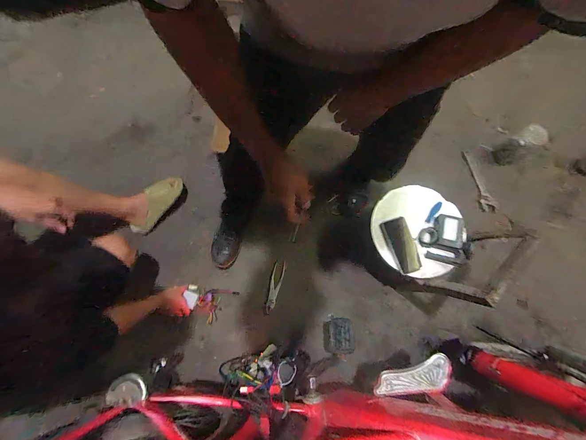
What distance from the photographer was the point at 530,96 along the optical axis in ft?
3.524

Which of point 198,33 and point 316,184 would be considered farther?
point 316,184

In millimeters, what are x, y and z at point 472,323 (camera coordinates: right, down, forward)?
(648, 374, 986)

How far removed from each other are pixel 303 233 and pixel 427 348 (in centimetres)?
58.4

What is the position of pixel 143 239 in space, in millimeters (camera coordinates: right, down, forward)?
(-527, 70, 963)

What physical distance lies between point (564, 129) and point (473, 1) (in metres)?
1.497

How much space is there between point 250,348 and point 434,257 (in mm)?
646

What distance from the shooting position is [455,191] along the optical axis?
1.168m

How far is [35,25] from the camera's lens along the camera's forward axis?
121.2 centimetres

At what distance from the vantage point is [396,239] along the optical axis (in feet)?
2.674

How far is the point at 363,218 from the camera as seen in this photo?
1.084 metres

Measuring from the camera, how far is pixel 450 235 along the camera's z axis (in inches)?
31.08

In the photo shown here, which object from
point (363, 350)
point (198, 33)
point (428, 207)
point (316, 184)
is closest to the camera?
point (198, 33)

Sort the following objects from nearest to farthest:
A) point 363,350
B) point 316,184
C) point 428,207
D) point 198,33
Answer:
point 198,33 < point 428,207 < point 363,350 < point 316,184

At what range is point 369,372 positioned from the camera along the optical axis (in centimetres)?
91.5

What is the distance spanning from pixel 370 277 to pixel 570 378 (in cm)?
56.1

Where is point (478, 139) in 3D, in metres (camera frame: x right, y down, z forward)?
(0.787, -0.342, 1.158)

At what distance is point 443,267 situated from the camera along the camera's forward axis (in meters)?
0.787

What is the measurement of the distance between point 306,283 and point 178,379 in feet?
1.681

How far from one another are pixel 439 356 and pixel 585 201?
3.734 ft

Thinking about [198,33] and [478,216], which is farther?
[478,216]

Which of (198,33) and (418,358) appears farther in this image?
(418,358)

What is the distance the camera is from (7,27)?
117.5 cm
